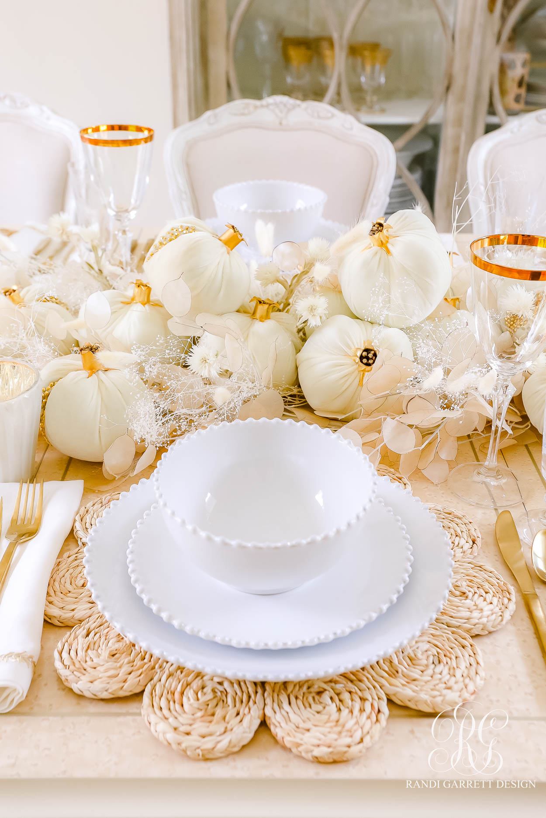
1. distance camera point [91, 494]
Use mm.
It's roughly 941 millimetres from the lens.
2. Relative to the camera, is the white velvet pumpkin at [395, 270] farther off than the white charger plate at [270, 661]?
yes
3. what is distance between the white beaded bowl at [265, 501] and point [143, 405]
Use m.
Around 0.147 metres.
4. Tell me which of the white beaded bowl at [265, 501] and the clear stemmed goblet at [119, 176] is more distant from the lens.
That's the clear stemmed goblet.
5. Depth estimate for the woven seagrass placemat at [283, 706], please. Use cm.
The camera is 71.3 centimetres from the woven seagrass placemat at [283, 706].
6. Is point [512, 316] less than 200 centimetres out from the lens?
yes
